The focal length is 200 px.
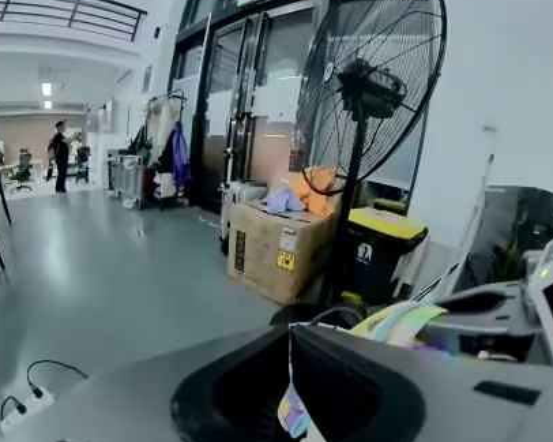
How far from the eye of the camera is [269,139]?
1999 millimetres

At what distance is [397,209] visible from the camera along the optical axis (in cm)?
177.4

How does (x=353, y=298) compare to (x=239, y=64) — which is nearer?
(x=353, y=298)

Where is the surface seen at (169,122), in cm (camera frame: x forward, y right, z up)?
(226.1, -132.6, 122.1)

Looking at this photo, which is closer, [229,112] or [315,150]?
[315,150]

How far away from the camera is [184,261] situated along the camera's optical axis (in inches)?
55.60

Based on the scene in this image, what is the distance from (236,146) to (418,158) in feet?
5.842

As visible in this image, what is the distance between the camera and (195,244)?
5.507ft

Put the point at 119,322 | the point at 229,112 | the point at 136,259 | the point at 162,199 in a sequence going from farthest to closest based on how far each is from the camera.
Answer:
1. the point at 162,199
2. the point at 229,112
3. the point at 136,259
4. the point at 119,322

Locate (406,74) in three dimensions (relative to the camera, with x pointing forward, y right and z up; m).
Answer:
(1.215, 0.984, 1.135)

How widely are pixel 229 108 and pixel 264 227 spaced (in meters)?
1.832

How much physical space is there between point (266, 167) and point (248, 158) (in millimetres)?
246

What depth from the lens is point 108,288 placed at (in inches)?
38.29

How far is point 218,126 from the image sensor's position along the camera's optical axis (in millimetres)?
2350

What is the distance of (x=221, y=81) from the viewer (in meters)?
2.257

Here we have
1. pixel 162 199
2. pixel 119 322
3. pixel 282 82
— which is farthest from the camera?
pixel 162 199

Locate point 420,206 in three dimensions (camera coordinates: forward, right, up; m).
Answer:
(1.088, 0.871, 0.090)

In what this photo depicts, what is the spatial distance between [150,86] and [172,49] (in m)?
0.730

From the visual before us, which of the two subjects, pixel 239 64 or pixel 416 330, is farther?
pixel 239 64

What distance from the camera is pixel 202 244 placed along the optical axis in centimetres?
170.5

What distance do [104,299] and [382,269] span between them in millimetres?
1492

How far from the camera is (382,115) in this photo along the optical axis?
1.979 ft

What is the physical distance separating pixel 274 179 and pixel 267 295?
0.785 meters
